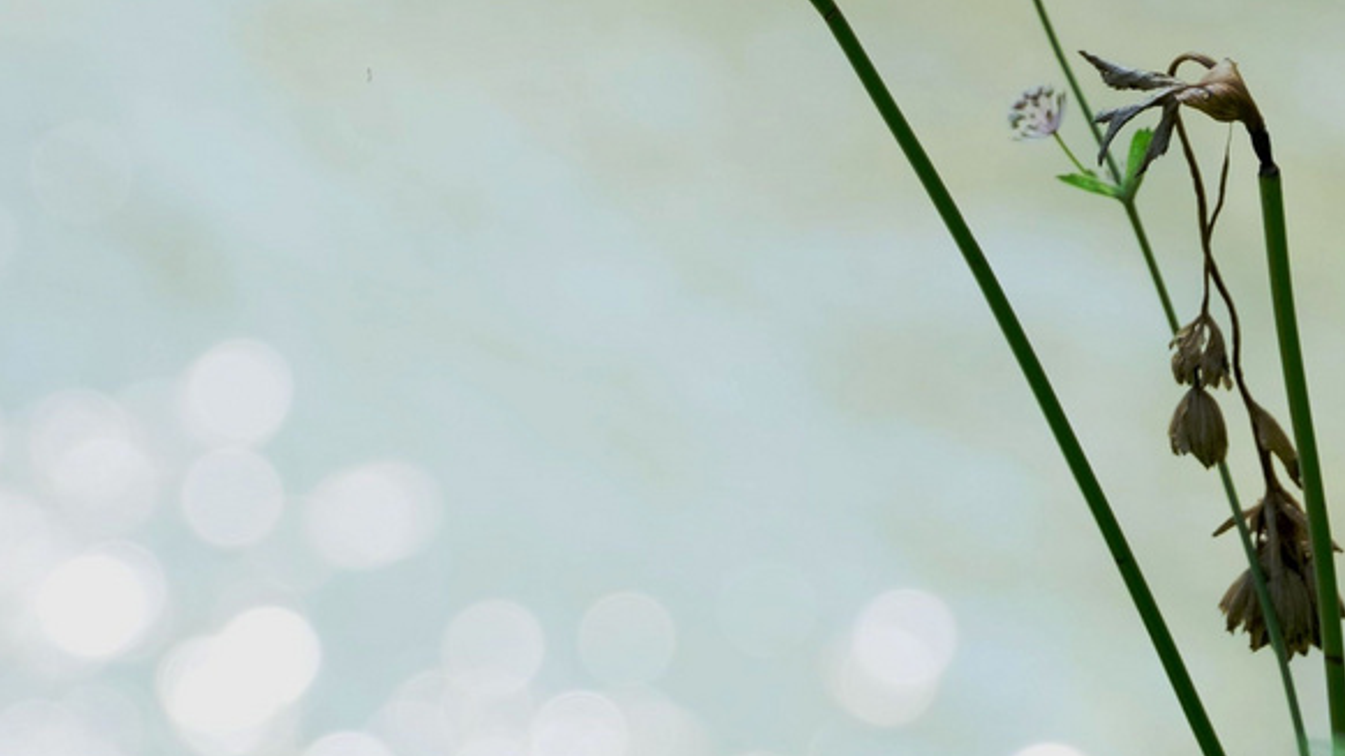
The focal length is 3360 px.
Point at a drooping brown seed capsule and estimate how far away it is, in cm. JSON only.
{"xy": [1279, 576], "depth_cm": 37.7}
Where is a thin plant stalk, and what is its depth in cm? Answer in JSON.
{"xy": [1038, 380], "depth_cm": 36.9}
